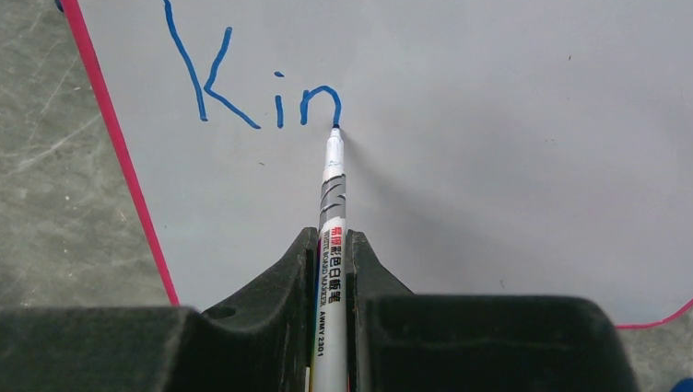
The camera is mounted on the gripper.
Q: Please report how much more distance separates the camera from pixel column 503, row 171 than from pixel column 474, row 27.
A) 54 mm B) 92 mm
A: A
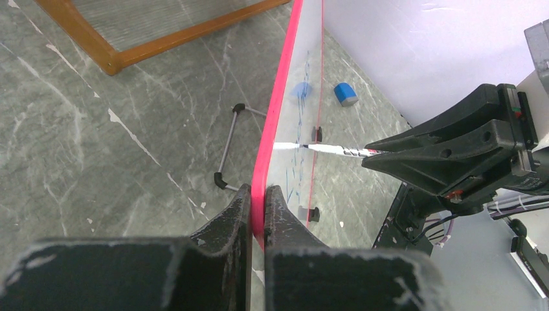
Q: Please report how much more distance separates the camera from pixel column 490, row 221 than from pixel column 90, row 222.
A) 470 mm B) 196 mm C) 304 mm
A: A
